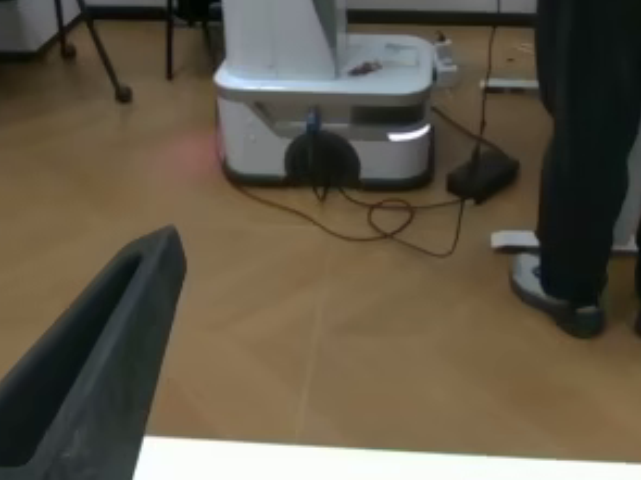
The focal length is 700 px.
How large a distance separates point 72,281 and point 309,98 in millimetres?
720

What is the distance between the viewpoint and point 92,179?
208.2cm

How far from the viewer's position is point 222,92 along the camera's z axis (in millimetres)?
1870

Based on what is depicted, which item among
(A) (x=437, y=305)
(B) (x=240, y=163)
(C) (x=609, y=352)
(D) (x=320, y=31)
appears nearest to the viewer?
(C) (x=609, y=352)

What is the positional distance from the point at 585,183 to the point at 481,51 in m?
1.669

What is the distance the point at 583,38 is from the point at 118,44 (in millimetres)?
2247

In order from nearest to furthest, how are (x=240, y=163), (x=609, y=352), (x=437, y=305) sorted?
(x=609, y=352) < (x=437, y=305) < (x=240, y=163)

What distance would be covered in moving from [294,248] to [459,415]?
646 millimetres

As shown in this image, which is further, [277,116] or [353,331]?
[277,116]

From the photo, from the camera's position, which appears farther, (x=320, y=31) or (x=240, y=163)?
(x=240, y=163)

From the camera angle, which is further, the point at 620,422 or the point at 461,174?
the point at 461,174

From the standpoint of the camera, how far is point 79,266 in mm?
1748

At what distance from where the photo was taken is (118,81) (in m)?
2.499

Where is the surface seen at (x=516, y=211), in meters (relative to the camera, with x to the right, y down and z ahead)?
(0.520, -0.075, 1.817)

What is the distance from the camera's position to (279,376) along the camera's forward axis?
140.0 centimetres

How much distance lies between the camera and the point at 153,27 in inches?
122.09

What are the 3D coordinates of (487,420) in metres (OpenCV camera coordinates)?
(0.313, 0.336, 1.266)

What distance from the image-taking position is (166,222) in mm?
1875

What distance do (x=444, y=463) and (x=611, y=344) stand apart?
1.172 metres

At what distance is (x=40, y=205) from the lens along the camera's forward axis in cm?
198.7

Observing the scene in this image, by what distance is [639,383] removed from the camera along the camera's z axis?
130.3 centimetres

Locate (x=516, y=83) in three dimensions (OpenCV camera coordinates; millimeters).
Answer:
(697, -554, 2453)

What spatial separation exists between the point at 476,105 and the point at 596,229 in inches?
45.49
